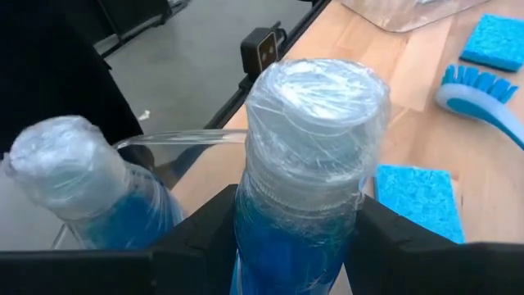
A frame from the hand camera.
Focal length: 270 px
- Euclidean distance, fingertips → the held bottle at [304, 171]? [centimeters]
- It measures 4.1 cm.
